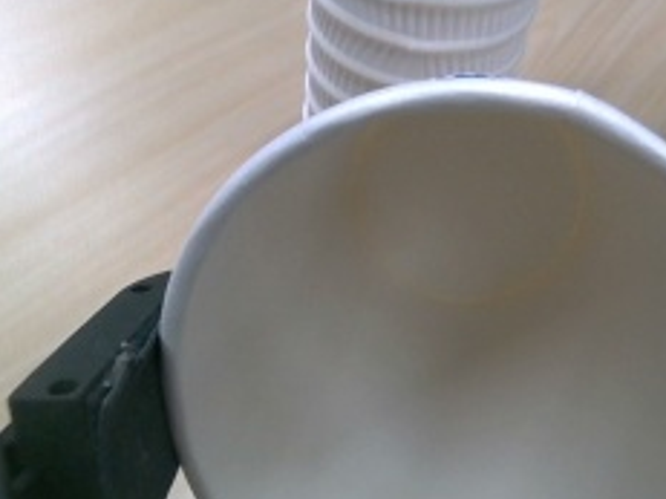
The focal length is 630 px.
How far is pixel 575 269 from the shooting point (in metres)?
0.100

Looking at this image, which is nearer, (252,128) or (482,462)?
(482,462)

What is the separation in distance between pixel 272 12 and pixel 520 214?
32.8 cm

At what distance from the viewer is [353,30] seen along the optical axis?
0.638ft

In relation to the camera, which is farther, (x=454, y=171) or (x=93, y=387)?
(x=454, y=171)

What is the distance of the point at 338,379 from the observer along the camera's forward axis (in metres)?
0.099

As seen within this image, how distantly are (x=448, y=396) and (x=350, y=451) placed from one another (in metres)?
0.019

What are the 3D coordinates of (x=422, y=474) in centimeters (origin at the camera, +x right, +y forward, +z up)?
(1.4, 9.4, -3.4)

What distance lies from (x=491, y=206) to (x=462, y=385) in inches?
1.21

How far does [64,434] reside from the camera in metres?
0.066

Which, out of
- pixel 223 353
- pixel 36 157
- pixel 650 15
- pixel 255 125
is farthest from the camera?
pixel 650 15

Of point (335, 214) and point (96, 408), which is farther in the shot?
point (335, 214)

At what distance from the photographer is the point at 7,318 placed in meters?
0.244

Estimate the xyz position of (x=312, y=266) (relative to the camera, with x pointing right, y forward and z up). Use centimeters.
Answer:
(-0.3, 9.8, -0.3)

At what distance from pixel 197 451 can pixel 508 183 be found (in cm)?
6.3

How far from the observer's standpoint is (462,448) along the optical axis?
0.096 m

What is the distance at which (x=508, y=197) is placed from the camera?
0.103 metres

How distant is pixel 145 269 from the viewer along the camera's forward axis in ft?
0.858

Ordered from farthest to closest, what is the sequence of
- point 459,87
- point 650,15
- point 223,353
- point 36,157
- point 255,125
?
point 650,15, point 255,125, point 36,157, point 223,353, point 459,87

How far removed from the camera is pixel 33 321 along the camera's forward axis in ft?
0.801

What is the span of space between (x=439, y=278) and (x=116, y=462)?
2.53 inches

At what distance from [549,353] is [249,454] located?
0.050 m

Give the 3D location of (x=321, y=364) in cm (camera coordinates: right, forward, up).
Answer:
(-0.2, 9.8, -1.8)
